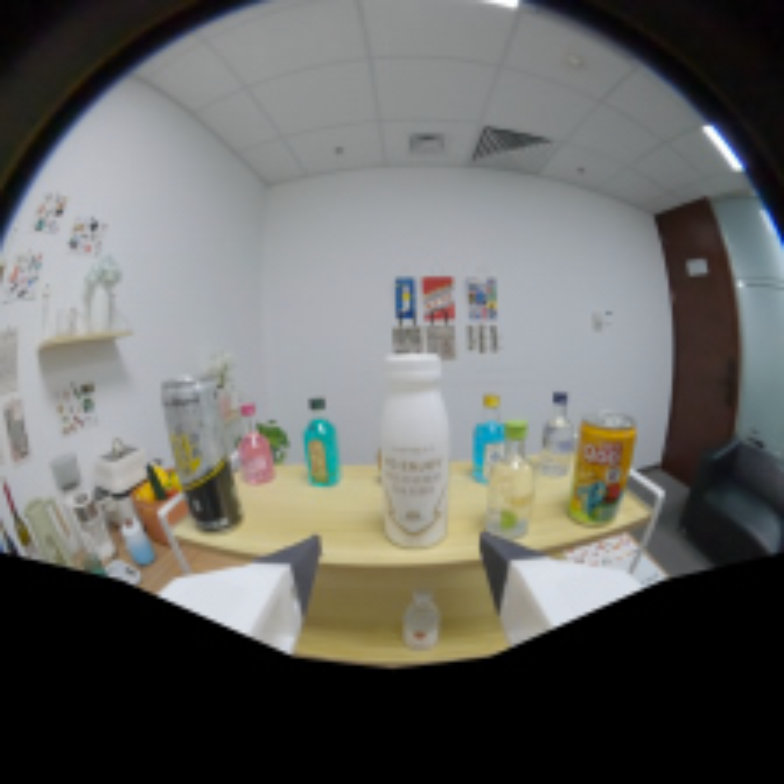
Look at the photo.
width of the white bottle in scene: 1.9 inches.
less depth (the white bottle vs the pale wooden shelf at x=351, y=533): The white bottle.
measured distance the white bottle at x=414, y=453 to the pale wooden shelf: 4.0 inches.
